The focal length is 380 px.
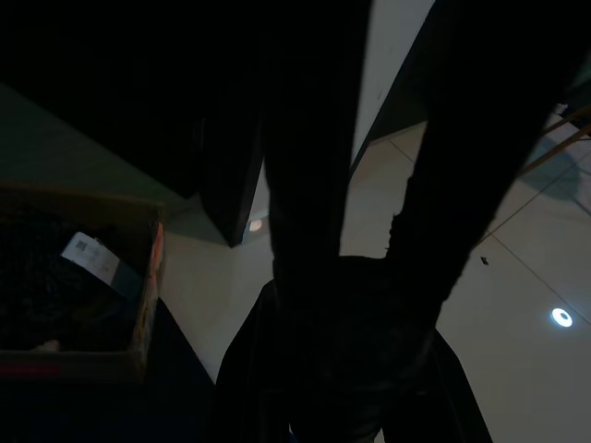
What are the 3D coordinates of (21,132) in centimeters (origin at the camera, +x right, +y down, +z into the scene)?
(-64.2, -19.7, 87.5)

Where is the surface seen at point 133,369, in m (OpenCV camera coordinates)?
(-0.253, 0.240, 0.583)

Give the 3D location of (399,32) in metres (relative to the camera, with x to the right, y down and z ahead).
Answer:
(0.176, -0.311, 0.630)

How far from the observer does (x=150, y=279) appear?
625 millimetres

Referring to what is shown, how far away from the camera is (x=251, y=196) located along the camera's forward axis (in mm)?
748

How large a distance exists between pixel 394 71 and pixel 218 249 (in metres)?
0.534

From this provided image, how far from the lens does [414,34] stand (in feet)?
2.208

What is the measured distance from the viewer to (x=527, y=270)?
3.467 ft

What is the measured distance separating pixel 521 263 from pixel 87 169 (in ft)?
3.866

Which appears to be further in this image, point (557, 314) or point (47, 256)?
point (557, 314)

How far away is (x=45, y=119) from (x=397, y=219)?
1.083m

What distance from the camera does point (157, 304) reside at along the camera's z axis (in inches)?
28.59

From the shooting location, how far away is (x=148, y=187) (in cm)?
87.7

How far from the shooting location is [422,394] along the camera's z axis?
0.068 metres

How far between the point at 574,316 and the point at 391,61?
85.2 centimetres

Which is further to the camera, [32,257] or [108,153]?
[108,153]

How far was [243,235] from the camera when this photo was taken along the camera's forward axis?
86.6 cm

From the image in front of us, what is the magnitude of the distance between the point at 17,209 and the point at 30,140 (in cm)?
36.3

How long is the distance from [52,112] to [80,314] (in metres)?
0.553

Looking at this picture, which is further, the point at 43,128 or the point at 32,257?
the point at 43,128

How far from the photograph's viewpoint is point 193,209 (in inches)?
35.35
